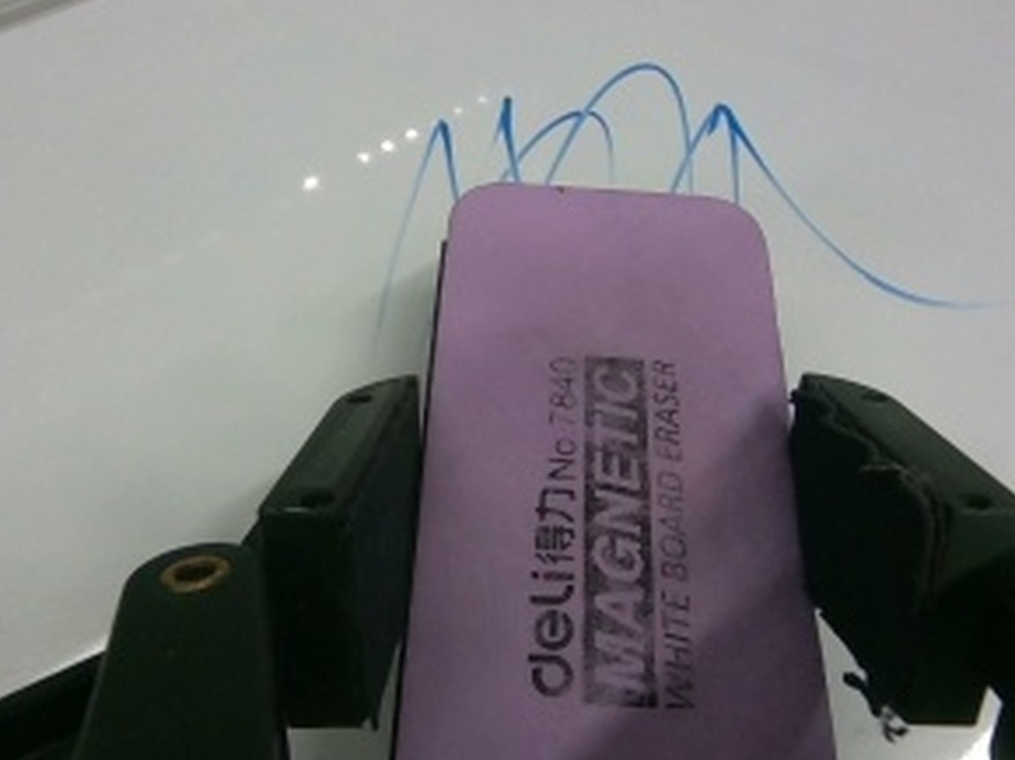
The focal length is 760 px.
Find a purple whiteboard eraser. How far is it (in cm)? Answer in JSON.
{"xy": [614, 705], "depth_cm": 7.7}
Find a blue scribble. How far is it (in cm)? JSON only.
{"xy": [722, 120], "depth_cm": 17.2}
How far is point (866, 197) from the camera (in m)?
0.165
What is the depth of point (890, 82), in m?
0.183
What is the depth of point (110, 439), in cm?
12.8
